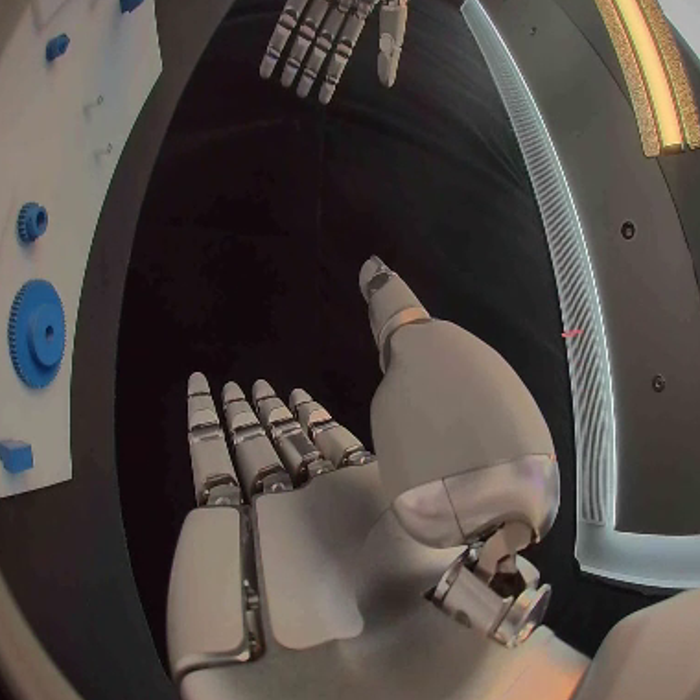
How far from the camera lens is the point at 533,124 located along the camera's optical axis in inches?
40.97

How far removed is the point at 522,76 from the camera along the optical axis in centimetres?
106.5

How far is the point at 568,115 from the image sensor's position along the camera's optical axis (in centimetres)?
84.2

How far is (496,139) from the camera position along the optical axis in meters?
0.95

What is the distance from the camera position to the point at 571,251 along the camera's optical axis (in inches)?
36.24

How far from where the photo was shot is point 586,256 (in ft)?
2.98

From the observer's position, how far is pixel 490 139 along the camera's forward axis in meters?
0.93

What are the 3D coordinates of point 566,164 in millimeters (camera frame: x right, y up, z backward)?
(1282, 871, -936)

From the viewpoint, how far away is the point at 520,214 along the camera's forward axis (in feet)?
2.86

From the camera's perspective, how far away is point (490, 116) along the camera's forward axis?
0.99 meters

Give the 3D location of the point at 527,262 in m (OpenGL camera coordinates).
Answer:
(0.730, 0.279, -0.822)

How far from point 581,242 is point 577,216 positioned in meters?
0.13

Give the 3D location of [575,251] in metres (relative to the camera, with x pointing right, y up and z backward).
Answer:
(1.206, 0.402, -0.928)
